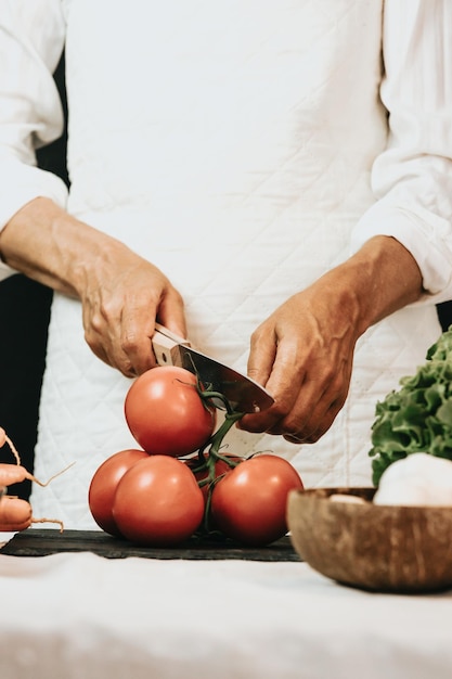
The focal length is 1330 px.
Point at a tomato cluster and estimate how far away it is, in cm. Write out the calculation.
Pixel: (188, 471)
Edges: (125, 414), (285, 523)
Apparent size = √((285 − 125)² + (523 − 414)²) = 194 px
Physical size ≈ 15.0 cm
Distance from the camera = focal length × physical size ÷ apparent size = 1330 × 15.0 ÷ 194 = 102.8 cm
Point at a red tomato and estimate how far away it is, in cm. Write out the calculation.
Pixel: (255, 500)
Edges: (229, 536), (283, 459)
Apparent size = √((283 − 229)² + (536 − 459)²) = 94 px
Physical size ≈ 7.2 cm
Distance from the camera = focal length × physical size ÷ apparent size = 1330 × 7.2 ÷ 94 = 101.9 cm
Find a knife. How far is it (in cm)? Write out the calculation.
Pixel: (209, 372)
Edges: (152, 336), (268, 407)
Apparent size = √((268 − 152)² + (407 − 336)²) = 136 px
Physical size ≈ 10.8 cm
Distance from the camera = focal length × physical size ÷ apparent size = 1330 × 10.8 ÷ 136 = 105.6 cm
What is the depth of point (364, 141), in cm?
144.7
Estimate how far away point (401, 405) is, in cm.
91.9
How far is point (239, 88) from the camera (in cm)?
140.4
